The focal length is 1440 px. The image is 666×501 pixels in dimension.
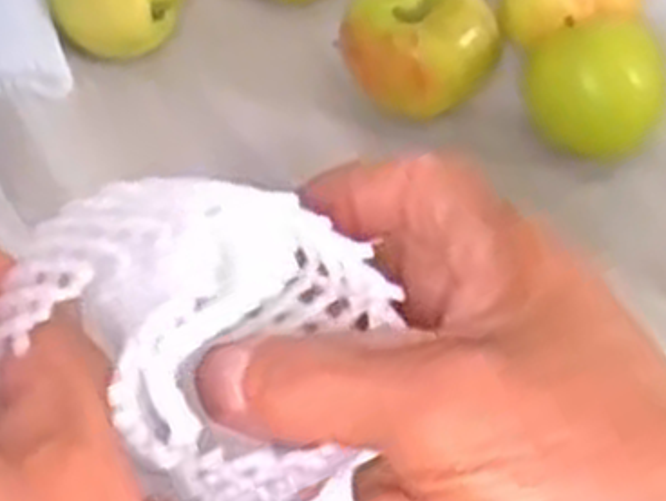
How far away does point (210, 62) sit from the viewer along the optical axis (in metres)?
0.66

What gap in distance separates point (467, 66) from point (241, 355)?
0.32 m

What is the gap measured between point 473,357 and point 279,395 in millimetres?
48

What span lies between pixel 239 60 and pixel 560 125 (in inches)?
5.80

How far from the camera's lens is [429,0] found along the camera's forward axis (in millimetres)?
620

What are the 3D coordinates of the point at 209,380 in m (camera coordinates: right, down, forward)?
(-0.029, 0.031, 0.337)

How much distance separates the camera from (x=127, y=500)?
0.918 ft

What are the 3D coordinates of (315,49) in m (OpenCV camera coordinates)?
(-0.008, -0.092, 0.661)

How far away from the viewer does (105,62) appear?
2.113 feet

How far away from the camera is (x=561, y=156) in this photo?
2.050ft

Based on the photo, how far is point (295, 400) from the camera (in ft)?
1.04

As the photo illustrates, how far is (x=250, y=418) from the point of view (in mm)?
327

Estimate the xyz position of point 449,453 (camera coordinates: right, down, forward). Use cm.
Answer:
(2.3, 4.0, 29.1)

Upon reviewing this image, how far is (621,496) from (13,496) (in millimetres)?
115

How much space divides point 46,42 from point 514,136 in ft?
0.69

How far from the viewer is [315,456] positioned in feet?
1.04

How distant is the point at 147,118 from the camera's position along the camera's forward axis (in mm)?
628
